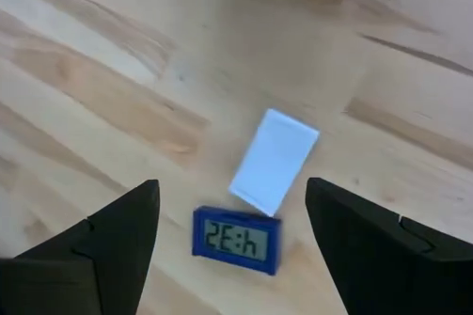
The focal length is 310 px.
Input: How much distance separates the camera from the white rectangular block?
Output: 0.190 m
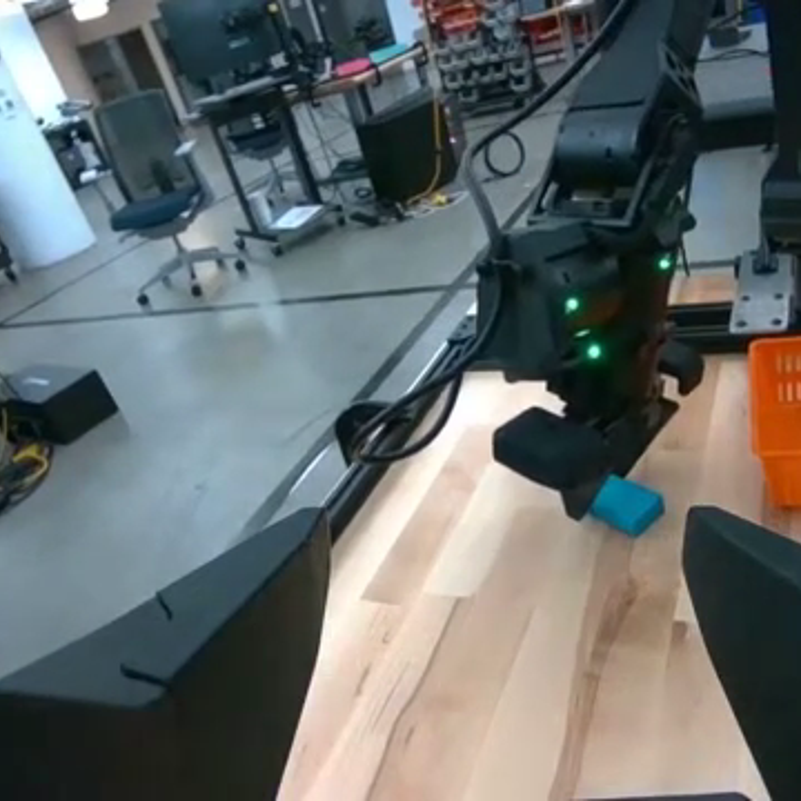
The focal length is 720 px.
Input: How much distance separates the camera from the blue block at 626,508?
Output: 0.511 m
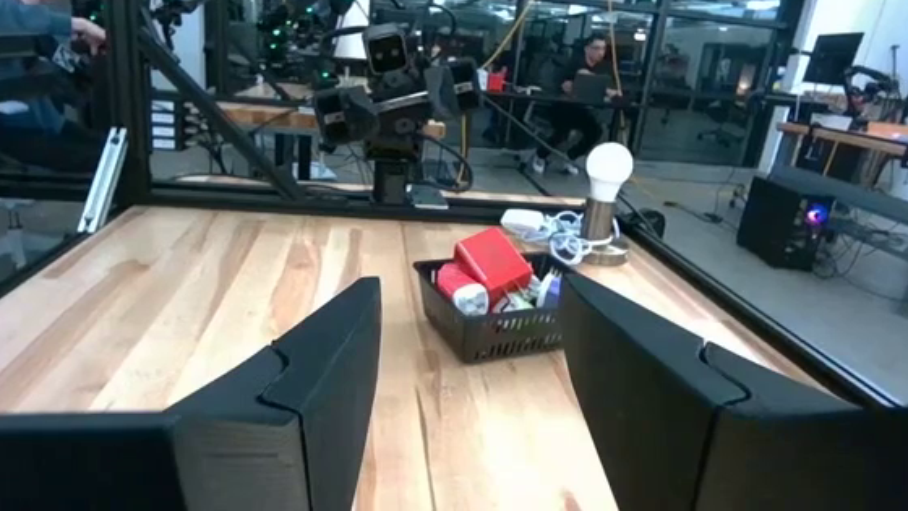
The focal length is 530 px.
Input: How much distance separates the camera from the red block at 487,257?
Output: 0.454 m
